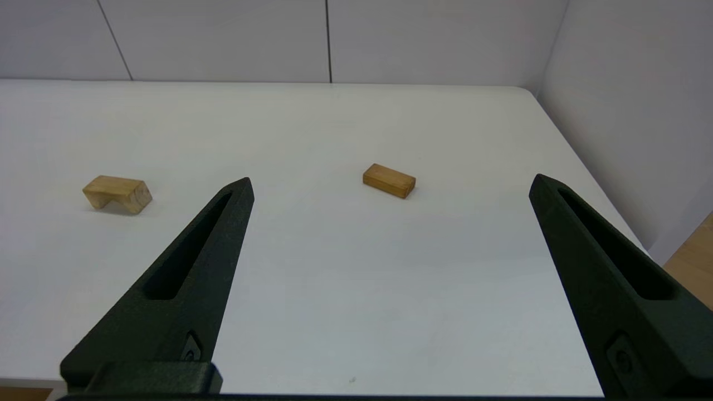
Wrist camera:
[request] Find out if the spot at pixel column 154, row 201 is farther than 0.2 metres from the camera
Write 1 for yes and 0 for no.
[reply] 1
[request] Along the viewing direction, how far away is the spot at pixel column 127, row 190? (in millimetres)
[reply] 394 millimetres.
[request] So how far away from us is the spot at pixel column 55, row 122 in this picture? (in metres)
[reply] 0.604 metres.
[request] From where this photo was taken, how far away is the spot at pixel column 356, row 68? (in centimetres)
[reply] 66.1 centimetres.
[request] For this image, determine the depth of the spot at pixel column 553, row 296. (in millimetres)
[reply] 317 millimetres.
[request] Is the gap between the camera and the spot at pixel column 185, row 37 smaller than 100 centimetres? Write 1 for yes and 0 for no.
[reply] 1
